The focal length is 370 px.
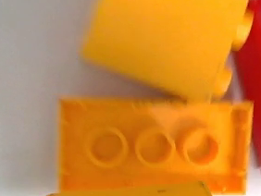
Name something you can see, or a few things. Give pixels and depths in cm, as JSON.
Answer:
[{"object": "flat orange lego", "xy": [153, 146], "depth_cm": 12.0}, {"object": "yellow lego", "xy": [162, 21], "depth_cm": 10.0}]

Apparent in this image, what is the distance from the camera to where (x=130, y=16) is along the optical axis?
0.098 meters

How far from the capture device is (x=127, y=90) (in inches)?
5.11

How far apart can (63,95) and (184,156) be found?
1.83 inches

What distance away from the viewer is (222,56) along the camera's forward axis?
4.02 inches

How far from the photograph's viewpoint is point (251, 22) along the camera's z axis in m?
0.105

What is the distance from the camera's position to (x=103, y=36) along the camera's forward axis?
0.098m

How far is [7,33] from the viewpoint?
0.124 meters

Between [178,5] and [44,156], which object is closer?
[178,5]

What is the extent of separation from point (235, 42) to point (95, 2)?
0.165 feet

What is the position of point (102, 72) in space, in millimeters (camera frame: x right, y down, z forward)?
(-10, -9, 128)

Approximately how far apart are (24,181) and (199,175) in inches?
2.41

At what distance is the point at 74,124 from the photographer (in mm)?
116

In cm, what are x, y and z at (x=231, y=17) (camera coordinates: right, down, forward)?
(2.7, -2.2, 10.2)

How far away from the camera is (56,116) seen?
0.417 ft

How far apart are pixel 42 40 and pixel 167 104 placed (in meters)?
0.048
